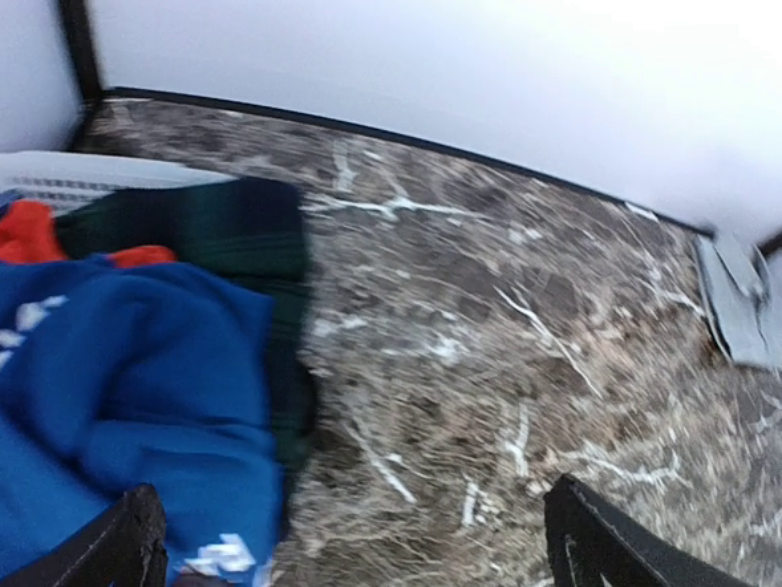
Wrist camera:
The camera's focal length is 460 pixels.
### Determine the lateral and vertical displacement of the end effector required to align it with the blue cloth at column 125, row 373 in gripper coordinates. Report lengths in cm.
10.3 cm left; 3.2 cm down

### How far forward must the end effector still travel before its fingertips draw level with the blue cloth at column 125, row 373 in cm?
8.9 cm

